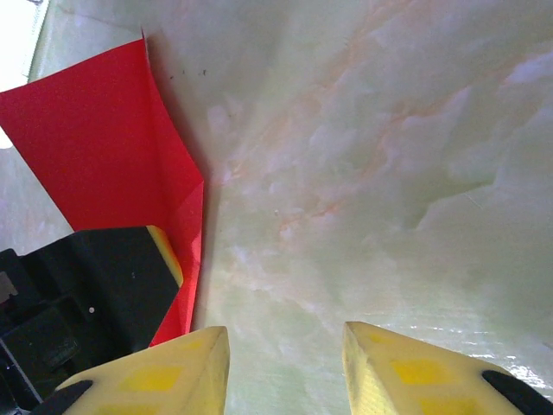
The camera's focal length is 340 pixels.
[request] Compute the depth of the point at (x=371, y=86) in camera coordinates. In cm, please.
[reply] 12
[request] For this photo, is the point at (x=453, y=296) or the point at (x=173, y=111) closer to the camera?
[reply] point at (x=453, y=296)
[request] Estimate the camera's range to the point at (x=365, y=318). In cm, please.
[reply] 13
